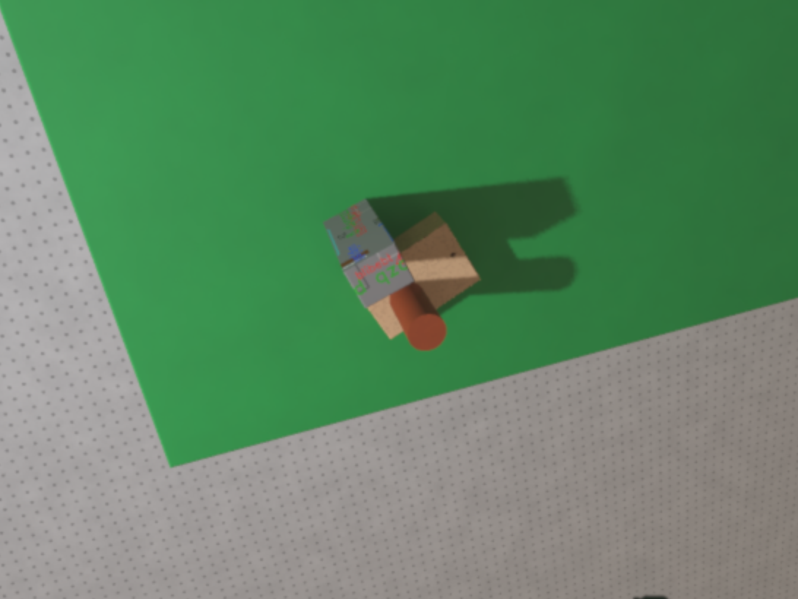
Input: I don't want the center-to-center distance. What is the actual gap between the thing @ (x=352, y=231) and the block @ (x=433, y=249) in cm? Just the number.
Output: 1.1
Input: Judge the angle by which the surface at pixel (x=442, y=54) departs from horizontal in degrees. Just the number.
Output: 0
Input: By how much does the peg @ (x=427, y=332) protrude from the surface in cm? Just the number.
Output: 5.7
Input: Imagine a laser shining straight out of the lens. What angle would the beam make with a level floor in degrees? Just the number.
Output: 64
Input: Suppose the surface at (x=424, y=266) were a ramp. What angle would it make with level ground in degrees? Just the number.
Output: 0
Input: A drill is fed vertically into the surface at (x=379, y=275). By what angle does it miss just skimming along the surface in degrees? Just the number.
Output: 90
